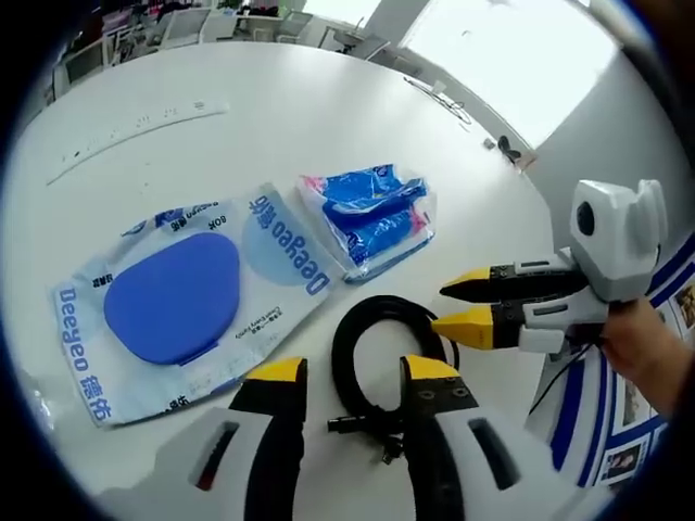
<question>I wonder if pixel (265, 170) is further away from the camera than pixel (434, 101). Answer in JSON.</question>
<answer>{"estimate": false}</answer>
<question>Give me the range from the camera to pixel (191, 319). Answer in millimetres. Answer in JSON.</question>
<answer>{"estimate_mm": 107}</answer>
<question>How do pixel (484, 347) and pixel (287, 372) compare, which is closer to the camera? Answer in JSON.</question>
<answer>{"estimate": "pixel (287, 372)"}</answer>
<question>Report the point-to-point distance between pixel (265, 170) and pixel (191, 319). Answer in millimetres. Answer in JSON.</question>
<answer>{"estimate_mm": 153}</answer>
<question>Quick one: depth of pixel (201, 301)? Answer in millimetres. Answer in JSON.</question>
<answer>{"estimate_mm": 115}</answer>
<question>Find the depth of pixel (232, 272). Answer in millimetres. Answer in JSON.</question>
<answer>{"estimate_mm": 132}</answer>
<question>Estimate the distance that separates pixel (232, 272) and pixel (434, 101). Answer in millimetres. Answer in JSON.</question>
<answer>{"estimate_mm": 1101}</answer>
